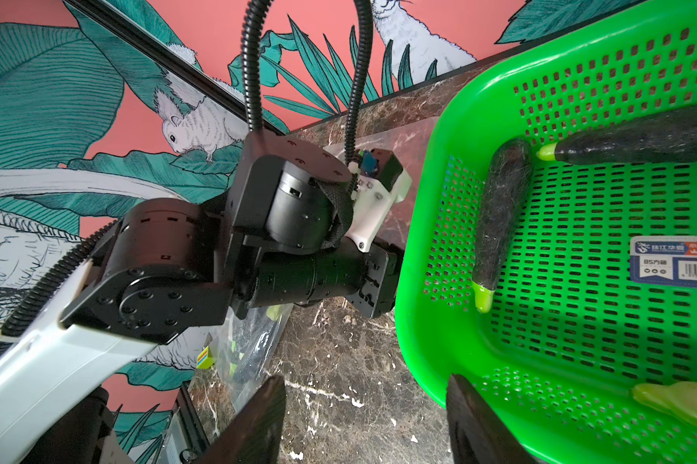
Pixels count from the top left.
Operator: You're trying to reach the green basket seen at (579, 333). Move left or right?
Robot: Right, I think.
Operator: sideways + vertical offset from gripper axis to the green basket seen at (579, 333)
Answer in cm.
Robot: Go 17.5 cm right and 7.1 cm down.
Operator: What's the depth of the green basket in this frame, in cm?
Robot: Roughly 21.1 cm.
